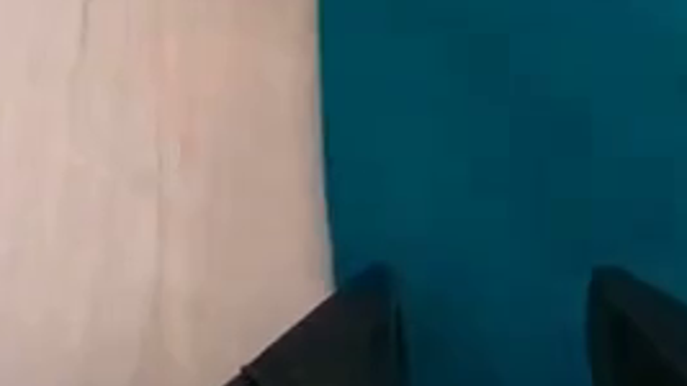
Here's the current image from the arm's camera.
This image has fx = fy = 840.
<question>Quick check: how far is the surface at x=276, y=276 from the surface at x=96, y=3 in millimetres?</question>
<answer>55 millimetres</answer>
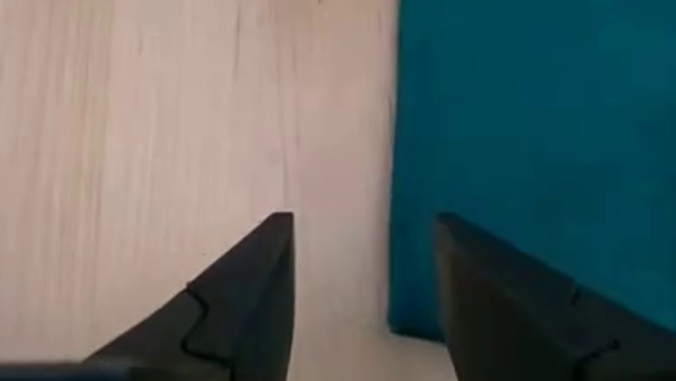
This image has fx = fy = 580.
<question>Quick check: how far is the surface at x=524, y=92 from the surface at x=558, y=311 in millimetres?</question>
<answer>96 millimetres</answer>
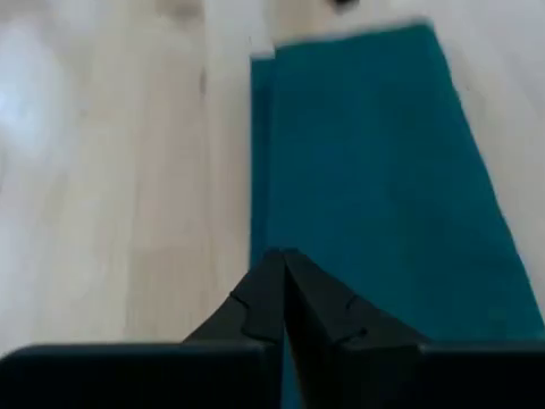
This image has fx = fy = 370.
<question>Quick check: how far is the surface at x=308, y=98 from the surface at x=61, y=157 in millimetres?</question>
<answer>167 millimetres</answer>
